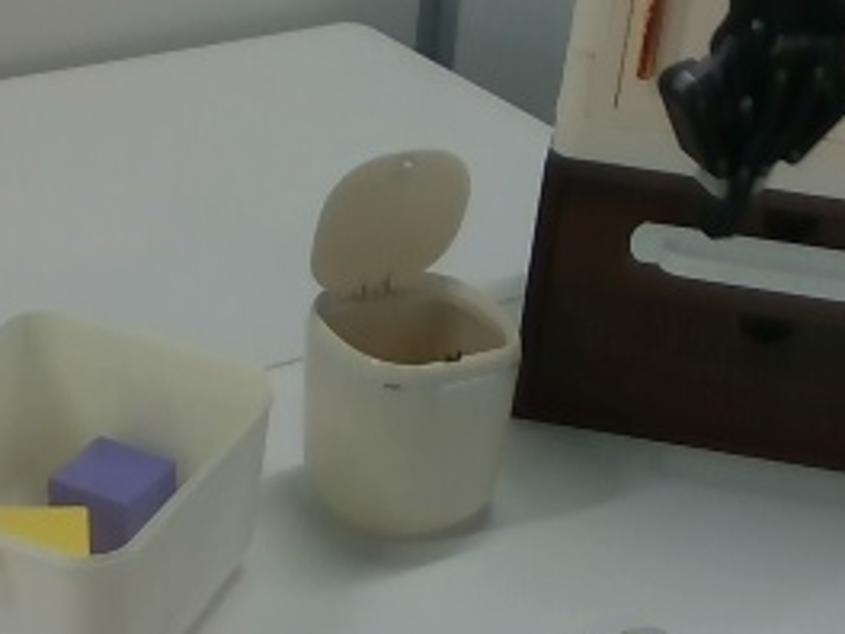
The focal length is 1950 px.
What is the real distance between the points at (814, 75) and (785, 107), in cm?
2.3
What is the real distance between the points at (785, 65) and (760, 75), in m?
0.02
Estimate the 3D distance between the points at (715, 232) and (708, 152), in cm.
5.9
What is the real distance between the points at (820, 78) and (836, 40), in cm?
4.1
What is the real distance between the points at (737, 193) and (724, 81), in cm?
7.2
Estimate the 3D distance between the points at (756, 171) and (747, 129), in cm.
3.4
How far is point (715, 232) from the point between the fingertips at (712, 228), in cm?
1.3
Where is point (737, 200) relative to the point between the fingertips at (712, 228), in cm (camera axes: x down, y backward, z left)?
-1.2, 1.9, -1.0
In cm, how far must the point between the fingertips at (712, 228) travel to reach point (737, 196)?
2.8
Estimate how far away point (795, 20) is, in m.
0.92
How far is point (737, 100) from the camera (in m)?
0.96
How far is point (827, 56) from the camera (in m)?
0.97
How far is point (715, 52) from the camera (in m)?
0.94
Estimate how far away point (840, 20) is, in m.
0.92
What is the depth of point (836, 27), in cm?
91.8
